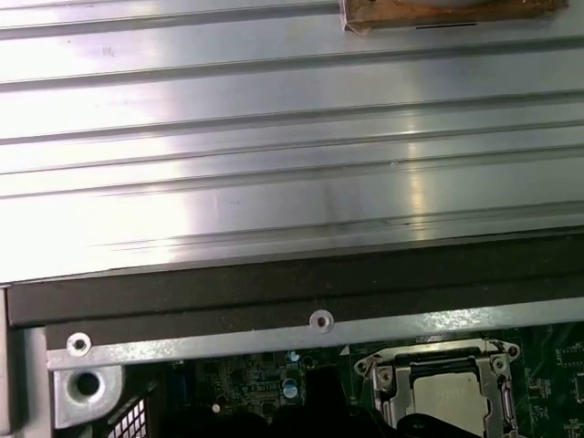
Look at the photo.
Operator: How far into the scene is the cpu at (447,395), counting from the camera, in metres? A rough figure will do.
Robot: 0.21 metres
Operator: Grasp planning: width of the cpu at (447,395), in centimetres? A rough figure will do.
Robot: 3 centimetres
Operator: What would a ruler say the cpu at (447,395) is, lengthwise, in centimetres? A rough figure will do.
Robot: 5 centimetres
